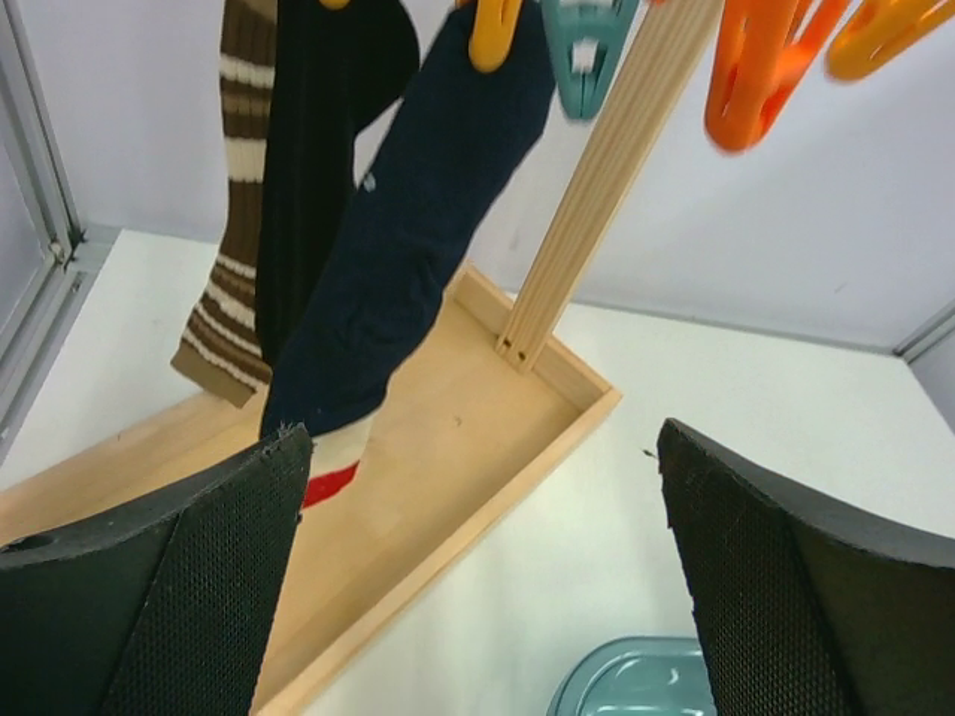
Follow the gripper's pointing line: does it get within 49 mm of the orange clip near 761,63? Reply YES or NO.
NO
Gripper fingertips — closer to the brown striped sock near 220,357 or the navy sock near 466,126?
navy sock
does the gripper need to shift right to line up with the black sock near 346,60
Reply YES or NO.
NO
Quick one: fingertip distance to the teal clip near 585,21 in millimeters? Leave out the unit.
104
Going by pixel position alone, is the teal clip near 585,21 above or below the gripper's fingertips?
above
